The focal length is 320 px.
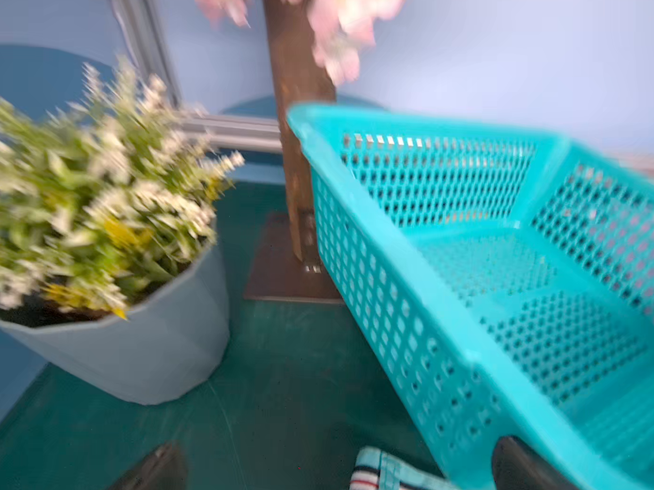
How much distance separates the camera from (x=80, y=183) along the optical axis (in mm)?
159

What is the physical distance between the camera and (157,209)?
177mm

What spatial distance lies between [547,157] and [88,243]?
0.421 metres

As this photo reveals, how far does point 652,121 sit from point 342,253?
468mm

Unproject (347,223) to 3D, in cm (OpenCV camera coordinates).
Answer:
(1.2, -1.1, 18.4)

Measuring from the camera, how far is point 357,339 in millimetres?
286

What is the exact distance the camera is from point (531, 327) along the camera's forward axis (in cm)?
29.5

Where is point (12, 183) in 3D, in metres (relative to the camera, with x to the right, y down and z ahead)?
(-0.142, -0.026, 0.151)

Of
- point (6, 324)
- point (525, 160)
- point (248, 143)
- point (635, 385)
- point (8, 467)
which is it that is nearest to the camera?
point (6, 324)

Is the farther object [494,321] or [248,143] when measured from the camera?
[248,143]

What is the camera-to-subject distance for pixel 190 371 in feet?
0.795

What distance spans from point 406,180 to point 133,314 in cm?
23.4

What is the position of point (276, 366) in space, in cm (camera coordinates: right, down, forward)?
(-4.2, 9.7, 27.1)

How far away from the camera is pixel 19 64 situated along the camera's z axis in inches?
11.71

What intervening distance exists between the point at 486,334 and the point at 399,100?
39.0 cm

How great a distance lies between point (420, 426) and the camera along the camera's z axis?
0.531ft

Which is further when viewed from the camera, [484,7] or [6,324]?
[484,7]

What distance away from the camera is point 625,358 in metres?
0.279

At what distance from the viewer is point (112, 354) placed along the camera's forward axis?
0.187m

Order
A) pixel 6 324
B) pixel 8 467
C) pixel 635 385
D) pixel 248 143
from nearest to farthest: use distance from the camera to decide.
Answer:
pixel 6 324 < pixel 8 467 < pixel 635 385 < pixel 248 143

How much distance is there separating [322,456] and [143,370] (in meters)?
0.133

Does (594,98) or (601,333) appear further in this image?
(594,98)

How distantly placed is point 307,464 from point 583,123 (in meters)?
0.493
